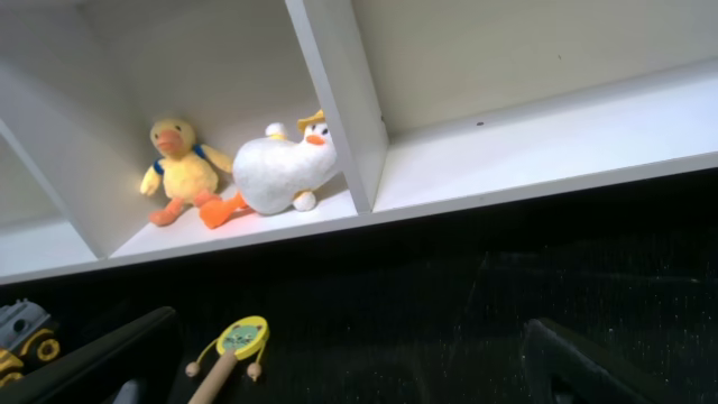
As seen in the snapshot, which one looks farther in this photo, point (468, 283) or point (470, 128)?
point (470, 128)

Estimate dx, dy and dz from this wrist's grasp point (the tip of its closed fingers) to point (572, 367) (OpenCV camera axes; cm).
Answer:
(4.6, 0.4, -2.1)

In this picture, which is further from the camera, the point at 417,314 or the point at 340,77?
the point at 417,314

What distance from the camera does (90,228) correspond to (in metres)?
0.400

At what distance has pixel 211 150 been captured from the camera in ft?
1.569

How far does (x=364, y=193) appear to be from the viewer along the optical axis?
0.312m

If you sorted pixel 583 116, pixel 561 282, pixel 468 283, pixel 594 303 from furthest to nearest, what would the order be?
pixel 583 116 → pixel 468 283 → pixel 561 282 → pixel 594 303

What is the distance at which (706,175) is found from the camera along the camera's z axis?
0.269m

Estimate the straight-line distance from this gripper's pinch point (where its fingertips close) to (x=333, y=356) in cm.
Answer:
23.6

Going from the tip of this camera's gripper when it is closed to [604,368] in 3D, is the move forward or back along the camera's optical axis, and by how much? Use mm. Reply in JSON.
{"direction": "back", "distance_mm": 28}

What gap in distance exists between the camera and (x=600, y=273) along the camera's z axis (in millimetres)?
303

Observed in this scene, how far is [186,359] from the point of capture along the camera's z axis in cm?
36.3

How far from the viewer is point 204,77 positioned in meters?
0.453

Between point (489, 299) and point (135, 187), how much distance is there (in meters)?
0.430

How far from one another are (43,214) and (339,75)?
2.313 ft

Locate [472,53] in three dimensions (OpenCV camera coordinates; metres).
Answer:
(0.135, -0.177, 0.426)

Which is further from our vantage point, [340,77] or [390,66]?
[390,66]

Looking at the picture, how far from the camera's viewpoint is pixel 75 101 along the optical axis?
16.01 inches

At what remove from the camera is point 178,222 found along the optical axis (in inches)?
17.08

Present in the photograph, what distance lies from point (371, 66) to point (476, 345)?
32.9cm

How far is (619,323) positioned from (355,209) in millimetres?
218

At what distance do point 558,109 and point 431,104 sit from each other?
143mm

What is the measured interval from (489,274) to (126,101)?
0.481 meters

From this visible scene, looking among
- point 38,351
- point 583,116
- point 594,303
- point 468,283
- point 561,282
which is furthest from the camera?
point 38,351

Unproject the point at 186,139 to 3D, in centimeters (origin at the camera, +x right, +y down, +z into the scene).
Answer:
(-21.2, -8.2, 45.6)

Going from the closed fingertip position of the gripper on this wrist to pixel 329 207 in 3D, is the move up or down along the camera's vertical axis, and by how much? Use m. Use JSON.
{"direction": "up", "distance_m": 0.029}

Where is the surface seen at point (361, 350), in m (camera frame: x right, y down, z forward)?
(0.004, 0.122, 0.309)
